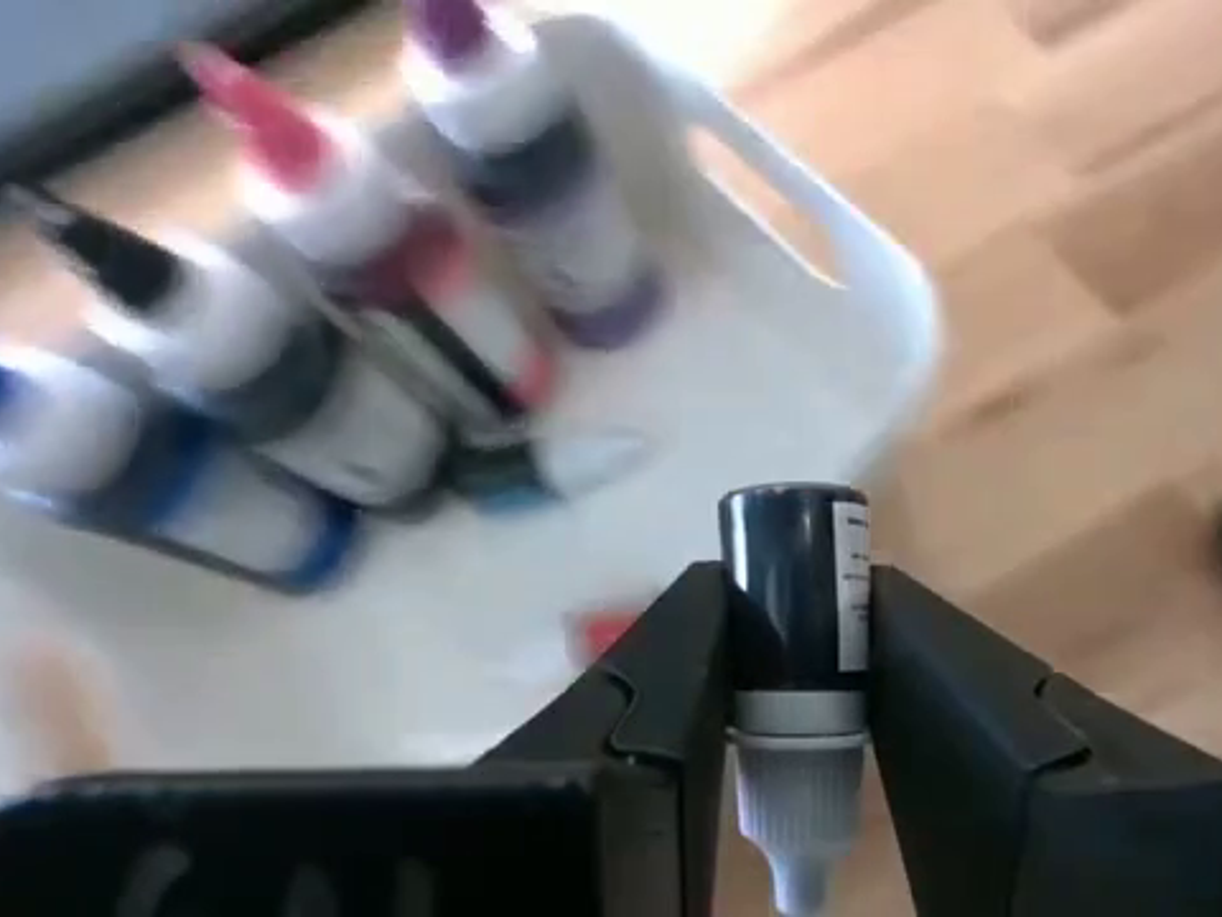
(1) Scanning the photo from the right edge inward, does the dark food coloring bottle @ <245, 352> show up later than the white cap @ <798, 767>? Return JSON.
Solution: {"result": "yes"}
(2) A vertical line starts at the photo's centre and slides sideways. To reach a side edge without ever crossing the white tray @ <390, 671>, which way should it slide, right or left? Return JSON.
Solution: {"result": "right"}
(3) Would moving the white cap @ <798, 767> a bit to the right, as the camera sees it, bring it sideways closer to the dark food coloring bottle @ <245, 352>? Return JSON.
Solution: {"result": "no"}
(4) If this were one lens of a stereo pair, which would show the larger disparity between left and right images: the dark food coloring bottle @ <245, 352> or the white cap @ <798, 767>? Return JSON.
Solution: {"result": "the white cap"}
(5) First claim: the white cap @ <798, 767> is not nearer the camera than the dark food coloring bottle @ <245, 352>. Second claim: the dark food coloring bottle @ <245, 352> is not nearer the camera than the white cap @ <798, 767>. Which is mistaken, the second claim or the first claim? Return JSON.
Solution: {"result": "the first claim"}
